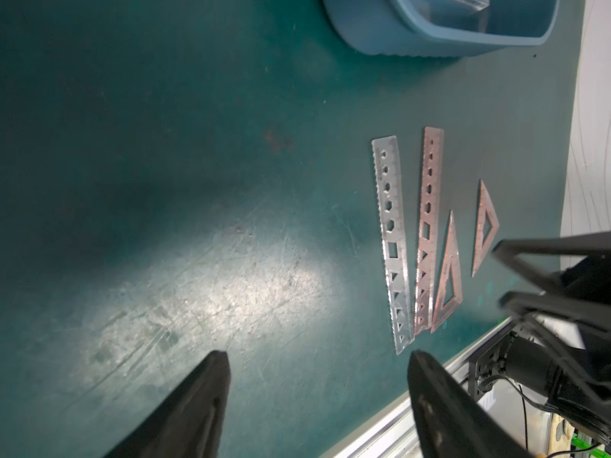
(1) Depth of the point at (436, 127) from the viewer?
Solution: Approximately 25.5 centimeters.
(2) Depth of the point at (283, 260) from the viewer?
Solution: I'd say 18.8 centimeters.
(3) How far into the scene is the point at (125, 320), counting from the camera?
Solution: Estimated at 14.5 centimeters.
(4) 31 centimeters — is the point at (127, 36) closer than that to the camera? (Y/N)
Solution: Y
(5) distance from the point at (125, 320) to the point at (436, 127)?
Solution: Around 29.5 centimeters, point to point.
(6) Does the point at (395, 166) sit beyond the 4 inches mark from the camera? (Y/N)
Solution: Y
